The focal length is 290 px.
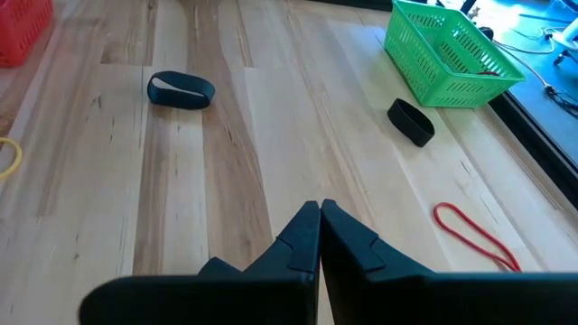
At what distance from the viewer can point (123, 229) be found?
0.609ft

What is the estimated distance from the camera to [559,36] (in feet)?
10.038

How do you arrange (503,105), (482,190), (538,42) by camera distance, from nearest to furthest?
(482,190) < (503,105) < (538,42)

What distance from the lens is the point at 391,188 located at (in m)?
0.258

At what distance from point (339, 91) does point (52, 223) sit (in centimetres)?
27.1

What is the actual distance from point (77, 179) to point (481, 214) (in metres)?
0.327

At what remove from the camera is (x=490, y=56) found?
1.174 ft

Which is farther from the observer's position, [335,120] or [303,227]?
[335,120]

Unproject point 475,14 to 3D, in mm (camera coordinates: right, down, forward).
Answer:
(1879, -1535, 3016)

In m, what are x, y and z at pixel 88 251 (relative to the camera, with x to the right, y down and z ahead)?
(-0.123, 0.053, 0.173)

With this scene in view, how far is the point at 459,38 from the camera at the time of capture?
397mm

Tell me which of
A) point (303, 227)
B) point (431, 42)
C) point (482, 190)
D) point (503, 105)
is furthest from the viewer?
point (431, 42)

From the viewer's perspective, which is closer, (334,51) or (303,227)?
(303,227)

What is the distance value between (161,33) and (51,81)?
4.62 inches

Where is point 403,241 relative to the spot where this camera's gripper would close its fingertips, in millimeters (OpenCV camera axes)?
(75, 43, 120)

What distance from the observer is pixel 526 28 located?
3.154 m

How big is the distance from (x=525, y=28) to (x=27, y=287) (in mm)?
4280

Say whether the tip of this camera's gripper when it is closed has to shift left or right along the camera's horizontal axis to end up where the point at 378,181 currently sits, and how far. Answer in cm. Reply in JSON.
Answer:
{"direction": "right", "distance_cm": 6.4}

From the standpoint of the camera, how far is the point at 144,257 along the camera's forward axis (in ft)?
0.587

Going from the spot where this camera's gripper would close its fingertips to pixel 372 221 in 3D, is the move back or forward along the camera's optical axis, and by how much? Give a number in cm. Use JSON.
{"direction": "forward", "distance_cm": 12.4}

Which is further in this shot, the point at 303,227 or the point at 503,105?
the point at 503,105

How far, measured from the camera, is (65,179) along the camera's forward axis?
19.6 cm

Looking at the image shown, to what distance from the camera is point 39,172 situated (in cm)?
19.5

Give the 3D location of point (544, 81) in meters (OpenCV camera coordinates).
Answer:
(2.112, -0.685, 2.457)

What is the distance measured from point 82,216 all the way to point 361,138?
0.233 m

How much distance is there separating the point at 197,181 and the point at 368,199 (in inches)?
5.41

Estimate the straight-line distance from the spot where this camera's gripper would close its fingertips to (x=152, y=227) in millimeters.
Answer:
134
